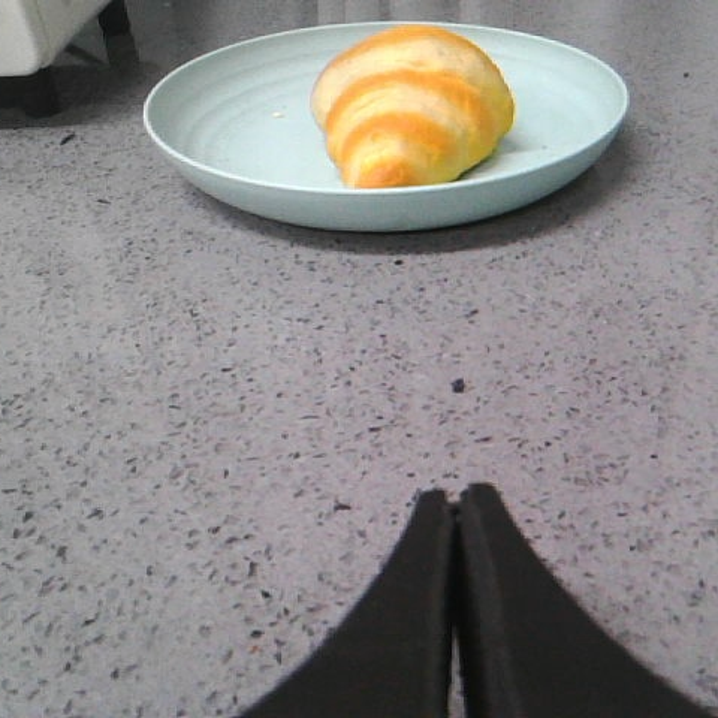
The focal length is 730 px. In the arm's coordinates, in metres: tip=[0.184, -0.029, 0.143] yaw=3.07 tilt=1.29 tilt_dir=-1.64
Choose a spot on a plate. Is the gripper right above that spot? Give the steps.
Plate: pixel (228, 115)
Where the gripper would land: (474, 667)
Offset right in the picture ≈ -0.105 m
Offset up in the picture ≈ 0.269 m
Picture right, in the arm's axes = (cos(yaw), sin(yaw)) = (cos(3.07), sin(3.07)) = (-0.997, 0.072)
Picture up, in the arm's axes = (-sin(yaw), cos(yaw)) = (-0.072, -0.997)
Move = offset right × picture right + offset up × picture up = -0.105 × (-0.997, 0.072) + 0.269 × (-0.072, -0.997) = (0.085, -0.276) m
Target = tip + move = (0.184, -0.029) + (0.085, -0.276) = (0.269, -0.305) m
Distance to move = √(0.085² + (-0.276)²) = 0.289 m
Lined up (within 0.02 m)? 0.289 ≥ 0.02, so no
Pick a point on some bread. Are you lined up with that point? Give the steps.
Bread: pixel (412, 105)
Where the gripper would land: (474, 667)
Offset right in the picture ≈ -0.014 m
Offset up in the picture ≈ 0.200 m
Picture right, in the arm's axes = (cos(yaw), sin(yaw)) = (cos(3.07), sin(3.07)) = (-0.997, 0.072)
Picture up, in the arm's axes = (-sin(yaw), cos(yaw)) = (-0.072, -0.997)
Move = offset right × picture right + offset up × picture up = -0.014 × (-0.997, 0.072) + 0.200 × (-0.072, -0.997) = (0.000, -0.200) m
Target = tip + move = (0.184, -0.029) + (0.000, -0.200) = (0.184, -0.229) m
Distance to move = √(0.000² + (-0.200)²) = 0.200 m
Lined up (within 0.02 m)? 0.200 ≥ 0.02, so no
